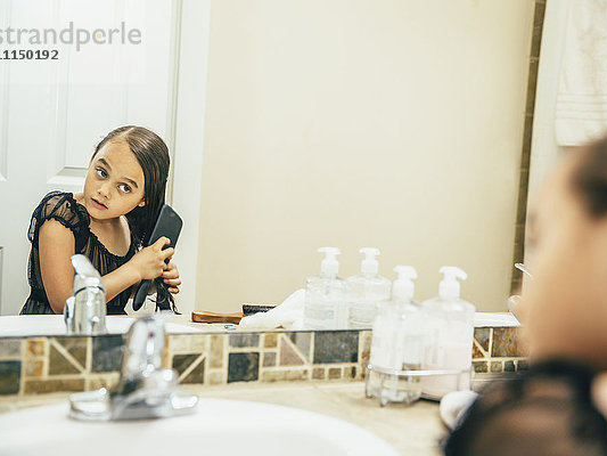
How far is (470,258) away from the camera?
4.16 ft

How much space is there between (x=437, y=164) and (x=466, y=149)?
0.07 metres

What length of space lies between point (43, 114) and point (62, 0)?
0.60ft

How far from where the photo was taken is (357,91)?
3.88 ft

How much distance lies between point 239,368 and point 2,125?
53 cm

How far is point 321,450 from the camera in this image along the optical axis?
799 mm

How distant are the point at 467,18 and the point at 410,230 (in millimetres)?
427

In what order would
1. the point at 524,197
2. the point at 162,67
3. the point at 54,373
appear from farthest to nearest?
the point at 524,197, the point at 162,67, the point at 54,373

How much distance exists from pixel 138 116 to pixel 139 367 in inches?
17.3

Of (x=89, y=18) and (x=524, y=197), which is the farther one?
(x=524, y=197)

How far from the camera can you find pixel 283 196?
46.2 inches

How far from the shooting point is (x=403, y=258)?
1.21 m

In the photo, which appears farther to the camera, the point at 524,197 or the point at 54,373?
the point at 524,197

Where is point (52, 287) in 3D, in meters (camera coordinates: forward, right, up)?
(1.03, -0.40, -0.10)

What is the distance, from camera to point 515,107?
129 centimetres

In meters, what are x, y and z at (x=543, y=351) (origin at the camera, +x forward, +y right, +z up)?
(0.49, 0.18, -0.09)

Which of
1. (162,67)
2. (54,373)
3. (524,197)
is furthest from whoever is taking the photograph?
(524,197)

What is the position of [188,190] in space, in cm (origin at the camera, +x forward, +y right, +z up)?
(111, -20, 6)

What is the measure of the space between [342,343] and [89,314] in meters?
0.41

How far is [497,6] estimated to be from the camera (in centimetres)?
126

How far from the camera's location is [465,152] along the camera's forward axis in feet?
4.16

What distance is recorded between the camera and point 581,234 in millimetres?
461
